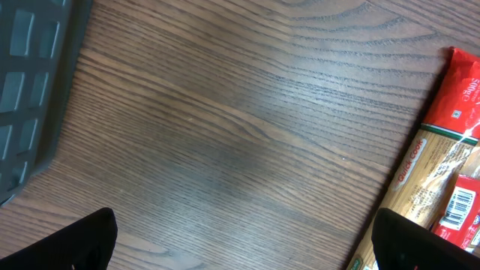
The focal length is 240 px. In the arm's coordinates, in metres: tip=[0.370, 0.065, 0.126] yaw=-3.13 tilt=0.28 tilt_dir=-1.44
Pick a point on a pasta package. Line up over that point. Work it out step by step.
Pasta package: at (445, 139)
Where the gripper would land: (245, 146)
Gap right in the image ~ 0.161 m
Gap up in the image ~ 0.014 m
Image right, in the arm's axes = (cos(yaw), sin(yaw)) = (cos(-3.13), sin(-3.13)) = (-1.000, -0.012)
Image up, in the arm's axes = (-sin(yaw), cos(yaw)) = (0.012, -1.000)
Move = gap right * image right + gap up * image up = 0.161 * (-1.000, -0.012) + 0.014 * (0.012, -1.000) = (-0.161, -0.016) m
New position = tip + move = (0.370, 0.065) + (-0.161, -0.016) = (0.209, 0.049) m
Distance to move = sqrt((-0.161)**2 + (-0.016)**2) = 0.162 m
Already lined up (within 0.02 m)? 0.162 >= 0.02, so no
